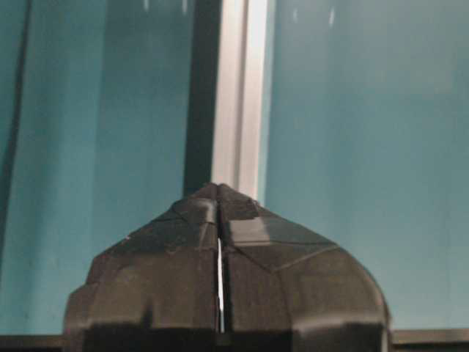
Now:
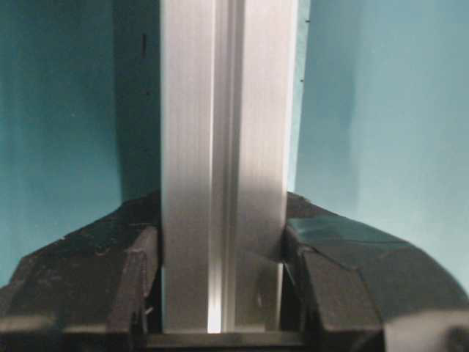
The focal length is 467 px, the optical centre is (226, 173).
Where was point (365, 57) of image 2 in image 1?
[298, 134]
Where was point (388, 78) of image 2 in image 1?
[308, 143]
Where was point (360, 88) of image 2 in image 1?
[296, 147]
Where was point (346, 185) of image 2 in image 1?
[292, 191]
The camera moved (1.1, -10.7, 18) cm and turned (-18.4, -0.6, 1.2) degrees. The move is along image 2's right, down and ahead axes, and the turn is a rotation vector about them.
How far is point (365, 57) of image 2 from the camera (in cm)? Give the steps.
In image 1: (298, 134)
Lens distortion: small
Corrected for the turn = (298, 134) rotated by (18.4, 0.6, -1.2) degrees = (307, -29)
Shift in y = -29 − 57 = -86 px
Pixels from centre = -29 − 173 = -202 px
Depth = (focal length × move down − pixels from centre × move ahead) / shift = (467 × (-10.7) − (-202) × 18) / (-86) = (-4996.9 − (-3636)) / (-86) = -1360.9 / (-86) = 15.8 cm
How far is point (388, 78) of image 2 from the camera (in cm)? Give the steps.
In image 1: (308, 143)
Lens distortion: small
Corrected for the turn = (308, 143) rotated by (18.4, 0.6, -1.2) degrees = (317, -19)
Shift in y = -19 − 78 = -97 px
Pixels from centre = -19 − 173 = -192 px
Depth = (focal length × move down − pixels from centre × move ahead) / shift = (467 × (-10.7) − (-192) × 18) / (-97) = (-4996.9 − (-3456)) / (-97) = -1540.9 / (-97) = 15.9 cm
